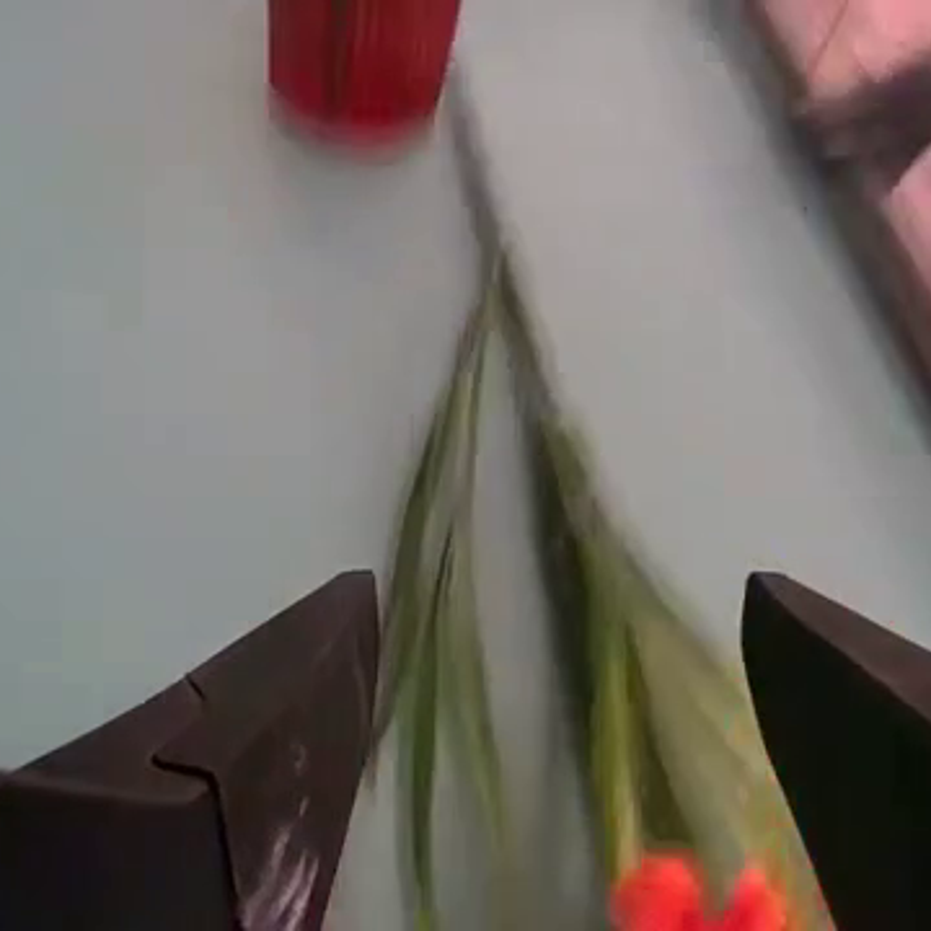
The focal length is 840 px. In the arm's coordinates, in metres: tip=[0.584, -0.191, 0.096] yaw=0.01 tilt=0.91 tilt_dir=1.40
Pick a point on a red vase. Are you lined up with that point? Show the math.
Red vase: at (358, 50)
Where the gripper would land, going straight down: (446, 746)
Error right in the picture ~ -0.036 m
Error up in the picture ~ 0.176 m
Picture right, in the arm's axes = (cos(yaw), sin(yaw)) = (cos(0.01), sin(0.01)) = (1.000, 0.010)
Picture up, in the arm's axes = (-sin(yaw), cos(yaw)) = (-0.010, 1.000)
Move = error right * picture right + error up * picture up = -0.036 * (1.000, 0.010) + 0.176 * (-0.010, 1.000) = (-0.038, 0.176) m
New position = tip + move = (0.584, -0.191) + (-0.038, 0.176) = (0.546, -0.015) m
Length of the move = sqrt((-0.038)**2 + 0.176**2) = 0.180 m
Lined up (within 0.02 m)? 0.180 >= 0.02, so no
